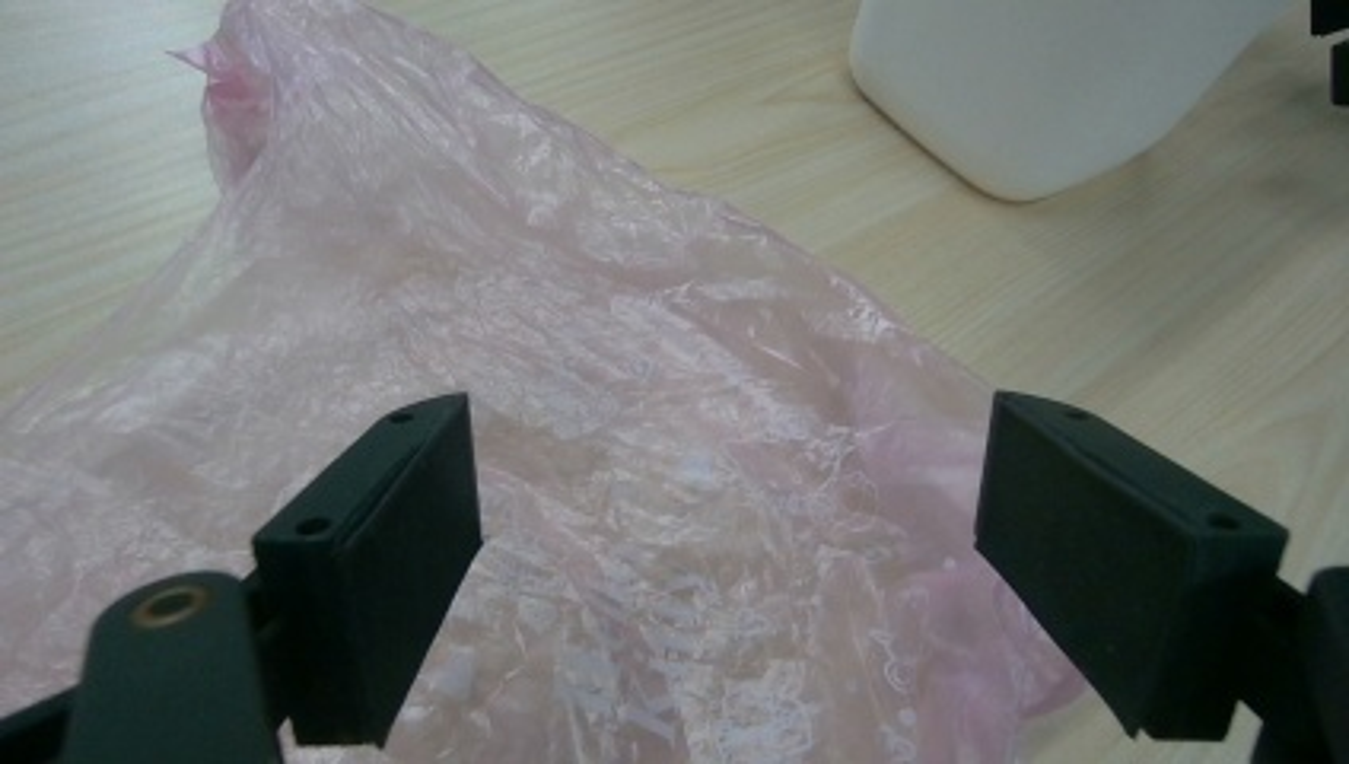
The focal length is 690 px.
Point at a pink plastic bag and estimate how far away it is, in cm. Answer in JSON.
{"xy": [733, 603], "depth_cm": 16.0}
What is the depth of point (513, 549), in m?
0.161
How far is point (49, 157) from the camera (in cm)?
20.3
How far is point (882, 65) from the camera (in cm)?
25.3
